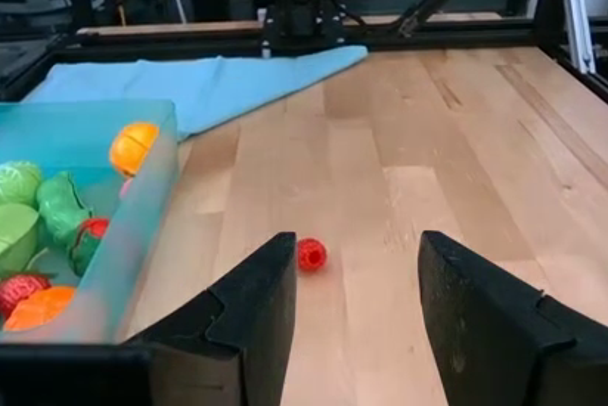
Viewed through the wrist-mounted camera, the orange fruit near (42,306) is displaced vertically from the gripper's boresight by 10.7 centimeters down.
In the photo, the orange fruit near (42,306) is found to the left of the gripper.
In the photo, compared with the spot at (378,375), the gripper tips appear higher.
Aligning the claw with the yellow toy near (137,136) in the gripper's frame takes 16.4 centimeters to the left and 5.6 centimeters down.
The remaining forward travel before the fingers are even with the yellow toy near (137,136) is 29.4 centimeters.
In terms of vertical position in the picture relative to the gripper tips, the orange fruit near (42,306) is further down.
